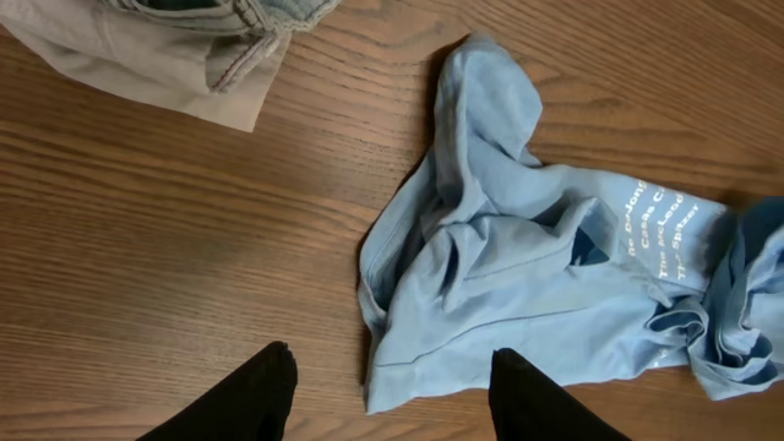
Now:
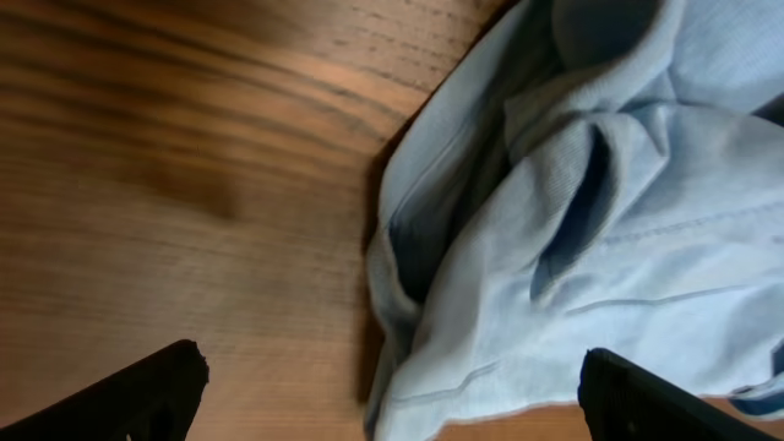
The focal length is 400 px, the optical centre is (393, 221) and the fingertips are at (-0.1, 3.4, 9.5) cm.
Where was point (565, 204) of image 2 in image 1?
[446, 262]
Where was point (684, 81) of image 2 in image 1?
[498, 204]
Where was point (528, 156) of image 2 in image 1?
[429, 239]
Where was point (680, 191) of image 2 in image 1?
[496, 254]
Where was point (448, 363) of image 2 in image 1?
[405, 349]
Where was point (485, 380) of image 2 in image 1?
[429, 361]
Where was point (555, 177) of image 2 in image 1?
[439, 250]
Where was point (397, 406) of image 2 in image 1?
[378, 369]
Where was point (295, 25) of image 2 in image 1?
[306, 182]
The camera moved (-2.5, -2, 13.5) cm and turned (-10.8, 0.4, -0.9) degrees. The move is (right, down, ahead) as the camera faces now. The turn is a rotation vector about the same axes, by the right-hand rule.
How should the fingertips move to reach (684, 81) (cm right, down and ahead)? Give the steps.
Match in image 1: (498, 204)
Lens distortion: small
With the camera's turn undone = (498, 204) rotated by (10.8, -0.4, 0.9) degrees = (499, 129)
Disparity in x = 499 - 684 = -185 px
Pixels from centre = 499 - 393 = 106 px
Depth = (focal length · move right - pixels from centre · move ahead) / disparity = (400 · (-2.5) - 106 · 13.5) / (-185) = (-1000 - 1431) / (-185) = -2431 / (-185) = 13.1 cm
Right of the camera ≈ 9.7 cm
Down from the camera ≈ -4.7 cm
From the fingertips = (right, down, depth) - fingertips = (9.7, -4.7, 13.1) - (-0.1, 3.4, 9.5) = (9.8, -8.1, 3.6) cm
Between the fingers? no
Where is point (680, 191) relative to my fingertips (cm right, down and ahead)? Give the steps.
Match in image 1: (496, 254)
Lens distortion: small
With the camera's turn undone = (496, 254) rotated by (10.8, -0.4, 0.9) degrees = (493, 180)
Disparity in x = 493 - 680 = -187 px
Pixels from centre = 493 - 393 = 100 px
Depth = (focal length · move right - pixels from centre · move ahead) / disparity = (400 · (-2.5) - 100 · 13.5) / (-187) = (-1000 - 1350) / (-187) = -2350 / (-187) = 12.6 cm
Right of the camera ≈ 9.2 cm
Down from the camera ≈ -0.9 cm
From the fingertips = (right, down, depth) - fingertips = (9.2, -0.9, 12.6) - (-0.1, 3.4, 9.5) = (9.3, -4.3, 3.1) cm
Between the fingers? no
